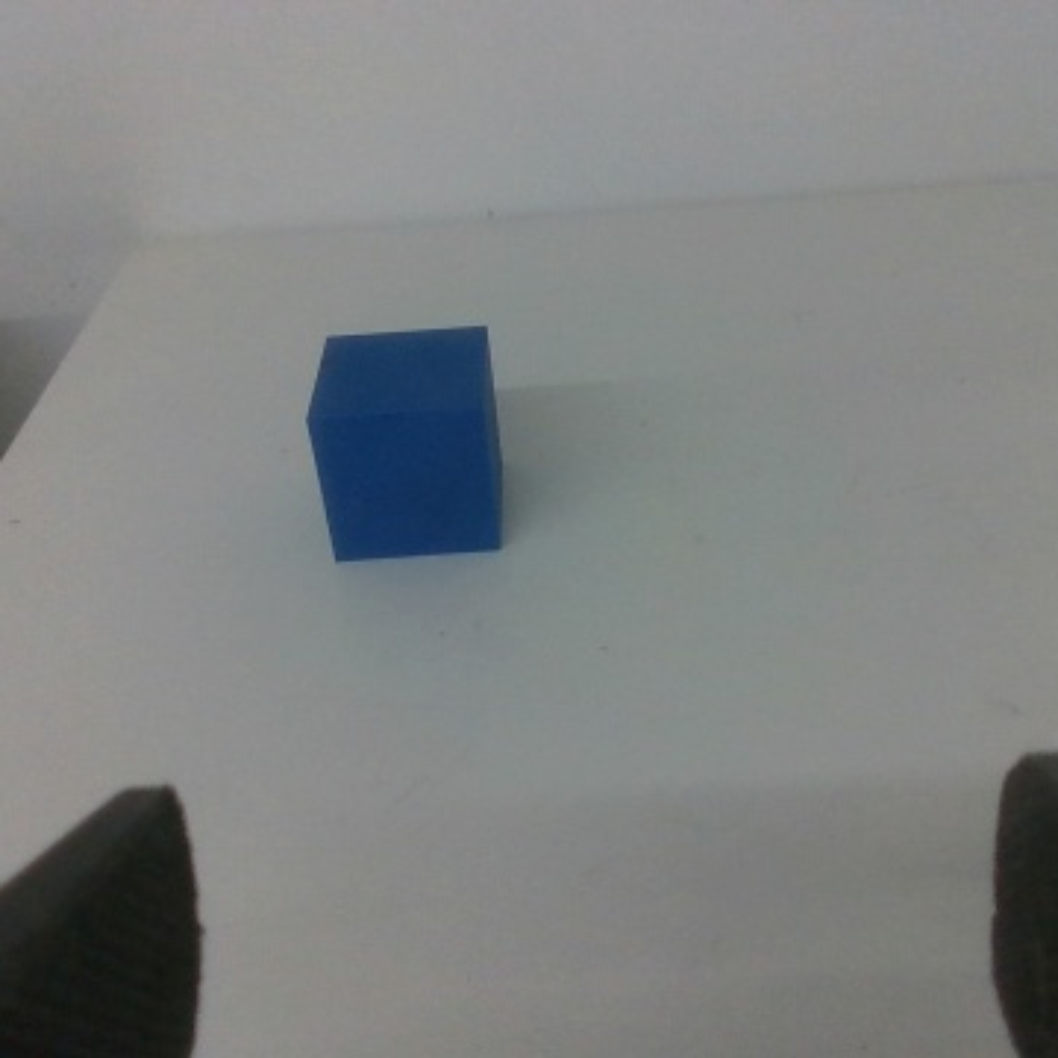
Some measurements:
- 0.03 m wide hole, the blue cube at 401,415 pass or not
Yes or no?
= No.
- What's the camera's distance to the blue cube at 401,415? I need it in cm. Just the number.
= 36.6
